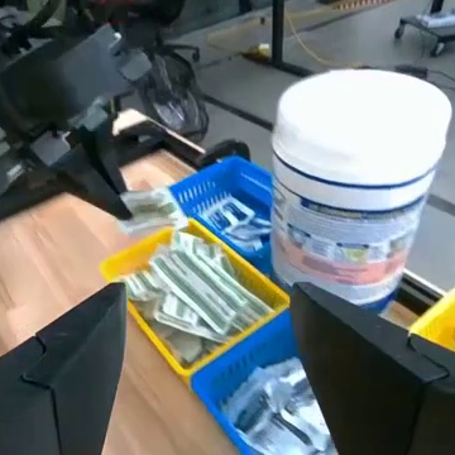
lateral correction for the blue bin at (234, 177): Right
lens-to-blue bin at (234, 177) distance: 53.0 centimeters
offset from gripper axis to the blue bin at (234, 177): 6.3 centimeters to the right; 6.9 centimeters down
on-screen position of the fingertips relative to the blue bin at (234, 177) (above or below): Below
